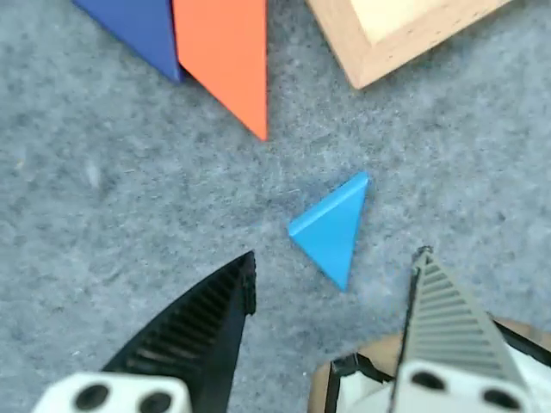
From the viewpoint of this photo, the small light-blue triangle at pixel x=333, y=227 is 14.1 centimeters away.
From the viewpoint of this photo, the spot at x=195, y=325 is 9.4 centimeters away.
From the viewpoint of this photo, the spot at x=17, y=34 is 12.2 centimeters away.
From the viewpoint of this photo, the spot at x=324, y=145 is 13.6 centimeters away.
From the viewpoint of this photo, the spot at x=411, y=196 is 14.3 centimeters away.
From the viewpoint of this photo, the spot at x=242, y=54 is 11.5 centimeters away.
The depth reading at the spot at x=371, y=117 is 13.1 centimeters.
